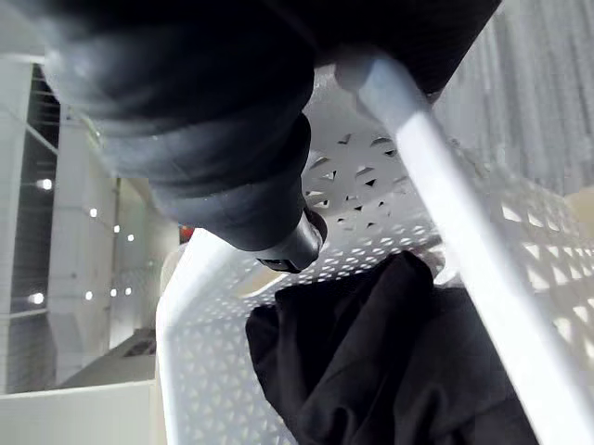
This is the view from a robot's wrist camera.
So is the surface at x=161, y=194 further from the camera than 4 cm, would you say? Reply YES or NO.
YES
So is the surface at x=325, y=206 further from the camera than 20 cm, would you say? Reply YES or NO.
NO
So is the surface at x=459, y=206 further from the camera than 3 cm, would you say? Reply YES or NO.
YES
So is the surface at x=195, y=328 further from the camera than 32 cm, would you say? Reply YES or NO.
NO
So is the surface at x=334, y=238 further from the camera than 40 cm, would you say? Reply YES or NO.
NO
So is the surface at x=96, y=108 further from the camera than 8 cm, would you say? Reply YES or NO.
NO
